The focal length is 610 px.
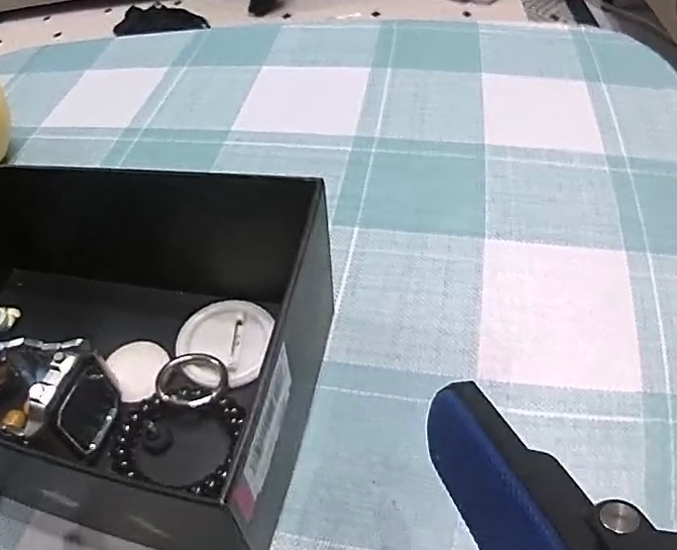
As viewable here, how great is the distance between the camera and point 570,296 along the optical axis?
0.837ft

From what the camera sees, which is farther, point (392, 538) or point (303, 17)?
point (303, 17)

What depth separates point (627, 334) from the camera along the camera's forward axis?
0.240 meters

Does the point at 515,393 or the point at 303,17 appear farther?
the point at 303,17

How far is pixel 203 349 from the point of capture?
0.789ft

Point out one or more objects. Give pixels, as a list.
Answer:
- metal-band watch (60, 394)
- silver ring (194, 375)
- black bead bracelet (189, 439)

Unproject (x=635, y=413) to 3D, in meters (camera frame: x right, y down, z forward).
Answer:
(0.119, 0.055, 0.216)

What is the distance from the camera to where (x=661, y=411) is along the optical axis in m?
0.215

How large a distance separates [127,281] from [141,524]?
0.130m

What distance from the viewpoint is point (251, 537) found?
0.159 meters

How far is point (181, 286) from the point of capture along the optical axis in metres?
0.260

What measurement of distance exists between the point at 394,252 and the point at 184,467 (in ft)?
0.432

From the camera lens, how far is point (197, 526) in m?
0.150

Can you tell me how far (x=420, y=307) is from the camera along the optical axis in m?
0.257

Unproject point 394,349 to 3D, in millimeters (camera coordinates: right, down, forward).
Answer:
(23, 30, 244)

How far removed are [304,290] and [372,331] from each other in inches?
2.77

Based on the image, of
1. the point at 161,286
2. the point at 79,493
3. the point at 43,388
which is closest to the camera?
the point at 79,493

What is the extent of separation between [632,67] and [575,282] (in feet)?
0.670
